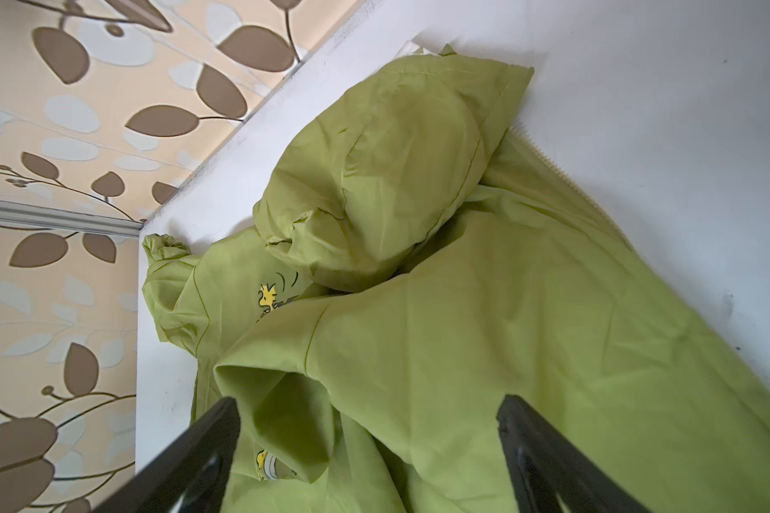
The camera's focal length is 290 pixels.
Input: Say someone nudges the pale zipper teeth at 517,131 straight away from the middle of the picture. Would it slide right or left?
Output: right
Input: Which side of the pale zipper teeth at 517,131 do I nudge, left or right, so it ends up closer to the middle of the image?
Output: right
